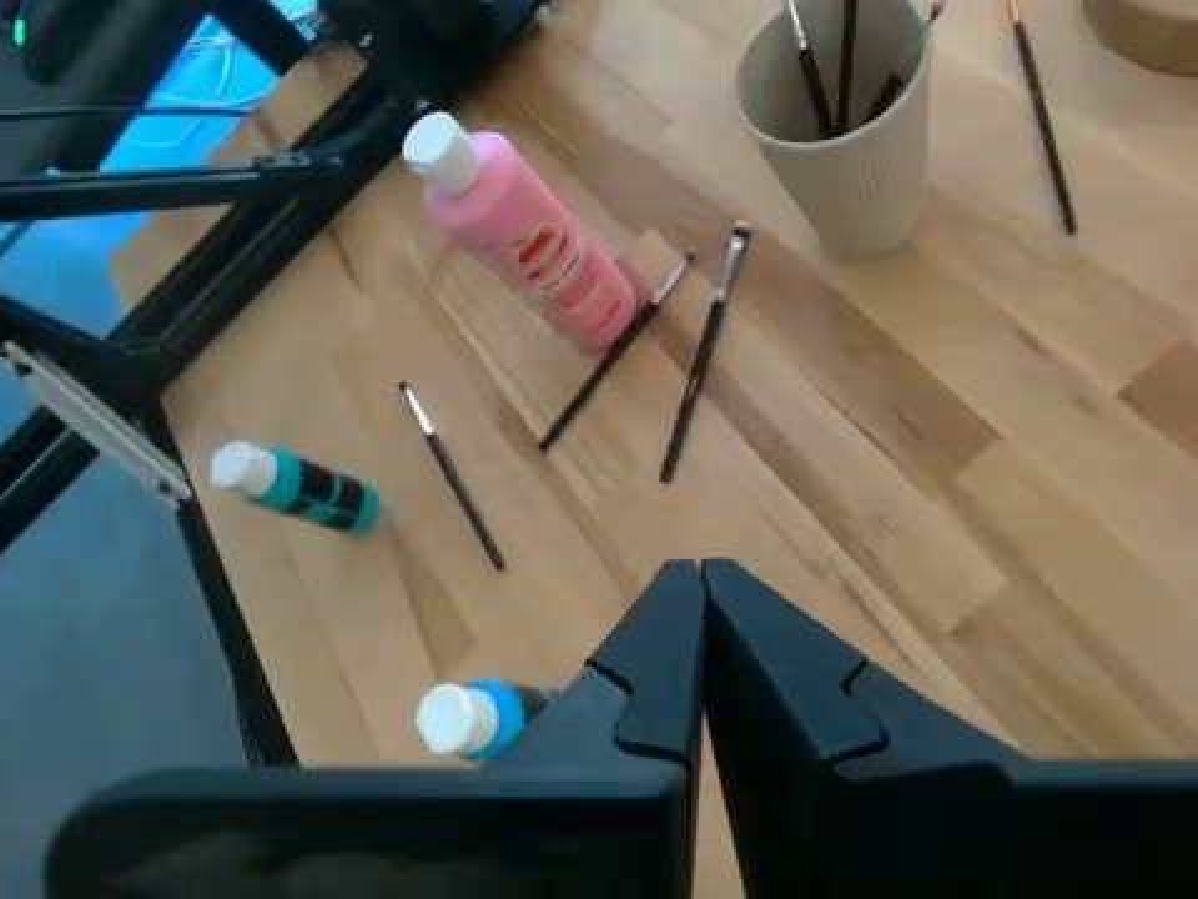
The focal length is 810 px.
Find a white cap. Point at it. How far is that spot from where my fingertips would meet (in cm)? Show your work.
Where the fingertips would meet: pixel (714, 587), depth ~ 10.9 cm
White cap: pixel (438, 148), depth ~ 33.6 cm
Forward = object depth - fingertip depth = 33.6 - 10.9 = 22.7 cm
Right of the fingertips ~ -9.3 cm
Down from the fingertips ~ -14.4 cm
Total distance = sqrt(forward**2 + right**2 + down**2) = sqrt(22.7**2 + (-9.3)**2 + (-14.4)**2) = 28.4 cm
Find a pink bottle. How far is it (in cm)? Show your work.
Location: (500, 213)
Opposite edges: (487, 256), (554, 197)
Apparent span = sqrt((554 - 487)**2 + (256 - 197)**2) = 89 px
Physical span ~ 4.2 cm
Depth = focal length * physical span / apparent span = 810 * 4.2 / 89 = 38.2 cm
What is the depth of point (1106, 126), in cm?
39.0
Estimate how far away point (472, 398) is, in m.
0.497
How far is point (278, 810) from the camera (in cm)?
3.4
